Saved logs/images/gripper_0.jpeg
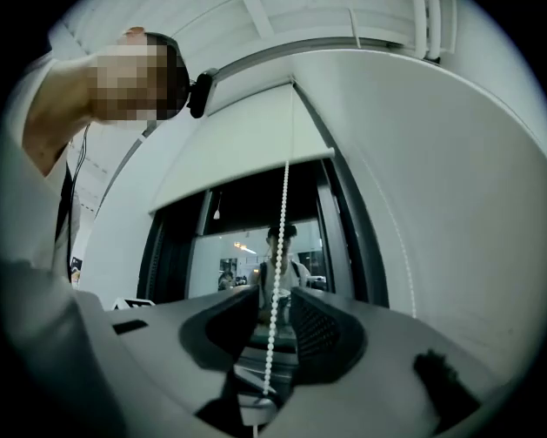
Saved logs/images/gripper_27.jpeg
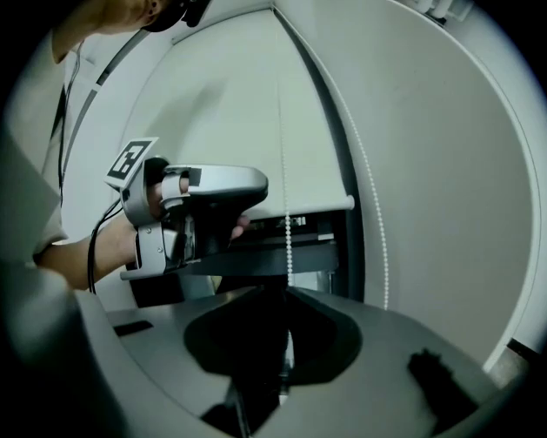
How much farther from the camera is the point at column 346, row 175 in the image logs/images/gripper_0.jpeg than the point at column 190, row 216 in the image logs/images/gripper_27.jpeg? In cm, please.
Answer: 10.8
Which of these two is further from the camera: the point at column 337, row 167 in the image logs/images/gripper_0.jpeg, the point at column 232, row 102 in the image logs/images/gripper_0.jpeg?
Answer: point at column 232, row 102 in the image logs/images/gripper_0.jpeg
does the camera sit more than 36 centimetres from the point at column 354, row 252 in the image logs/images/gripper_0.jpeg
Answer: No
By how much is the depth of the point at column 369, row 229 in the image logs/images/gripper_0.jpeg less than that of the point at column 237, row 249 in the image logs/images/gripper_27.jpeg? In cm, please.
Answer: 9.3
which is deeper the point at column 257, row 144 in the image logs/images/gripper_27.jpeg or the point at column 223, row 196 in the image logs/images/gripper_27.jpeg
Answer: point at column 257, row 144 in the image logs/images/gripper_27.jpeg
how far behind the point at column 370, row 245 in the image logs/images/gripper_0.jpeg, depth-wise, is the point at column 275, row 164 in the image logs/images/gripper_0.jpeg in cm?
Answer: 11.8
